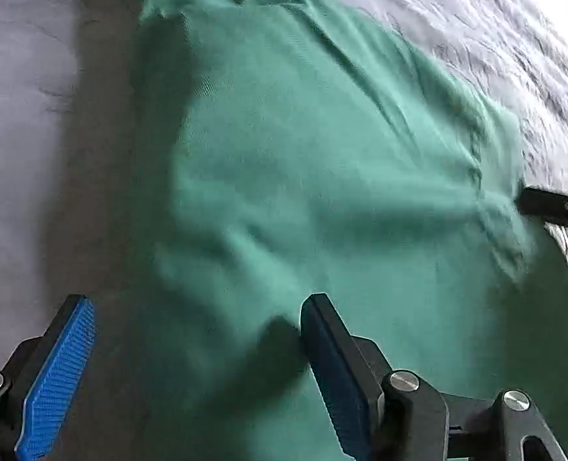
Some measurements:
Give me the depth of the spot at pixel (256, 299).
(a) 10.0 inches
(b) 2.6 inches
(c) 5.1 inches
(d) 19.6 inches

c

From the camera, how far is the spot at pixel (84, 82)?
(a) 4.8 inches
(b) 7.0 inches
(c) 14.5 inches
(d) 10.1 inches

b

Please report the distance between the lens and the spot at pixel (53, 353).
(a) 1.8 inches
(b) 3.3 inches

b

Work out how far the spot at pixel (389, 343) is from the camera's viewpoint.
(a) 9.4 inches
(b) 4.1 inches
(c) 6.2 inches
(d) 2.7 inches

c

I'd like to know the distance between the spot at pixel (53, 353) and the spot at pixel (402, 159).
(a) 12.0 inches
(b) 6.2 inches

b

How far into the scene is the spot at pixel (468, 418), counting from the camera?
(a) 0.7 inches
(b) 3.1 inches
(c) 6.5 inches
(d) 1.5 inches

b

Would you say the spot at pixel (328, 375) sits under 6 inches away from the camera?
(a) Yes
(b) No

a

